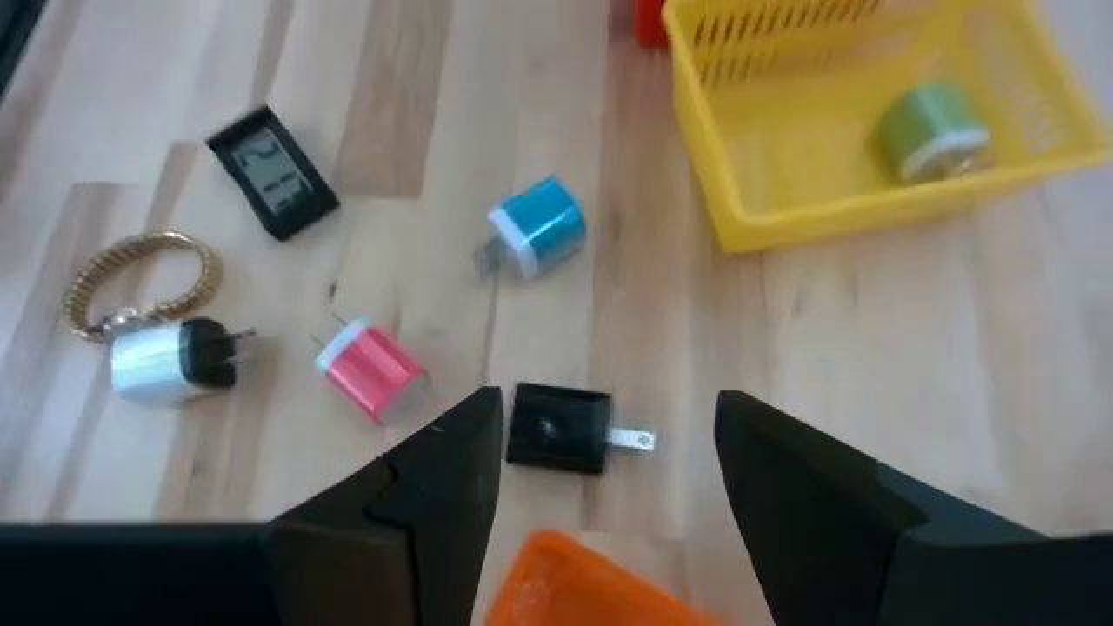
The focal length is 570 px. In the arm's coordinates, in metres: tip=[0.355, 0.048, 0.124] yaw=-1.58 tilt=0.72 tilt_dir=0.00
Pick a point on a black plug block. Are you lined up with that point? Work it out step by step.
Black plug block: pixel (560, 426)
Where the gripper would land if lowered vertically: (585, 466)
Error right in the picture ≈ -0.009 m
Error up in the picture ≈ 0.014 m
Picture right, in the arm's axes = (cos(yaw), sin(yaw)) = (cos(-1.58), sin(-1.58)) = (-0.009, -1.000)
Picture up, in the arm's axes = (-sin(yaw), cos(yaw)) = (1.000, -0.009)
Move = error right × picture right + error up × picture up = -0.009 × (-0.009, -1.000) + 0.014 × (1.000, -0.009) = (0.014, 0.009) m
New position = tip + move = (0.355, 0.048) + (0.014, 0.009) = (0.369, 0.057) m
Length of the move = √(0.014² + 0.009²) = 0.017 m
Lined up (within 0.02 m)? 0.017 < 0.02, so yes
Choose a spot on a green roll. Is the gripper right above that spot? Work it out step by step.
Green roll: pixel (931, 129)
Where the gripper would land if lowered vertically: (585, 466)
Error right in the picture ≈ 0.156 m
Error up in the picture ≈ 0.146 m
Picture right, in the arm's axes = (cos(yaw), sin(yaw)) = (cos(-1.58), sin(-1.58)) = (-0.009, -1.000)
Picture up, in the arm's axes = (-sin(yaw), cos(yaw)) = (1.000, -0.009)
Move = error right × picture right + error up × picture up = 0.156 × (-0.009, -1.000) + 0.146 × (1.000, -0.009) = (0.145, -0.157) m
New position = tip + move = (0.355, 0.048) + (0.145, -0.157) = (0.500, -0.109) m
Length of the move = √(0.145² + (-0.157)²) = 0.214 m
Lined up (within 0.02 m)? 0.214 ≥ 0.02, so no
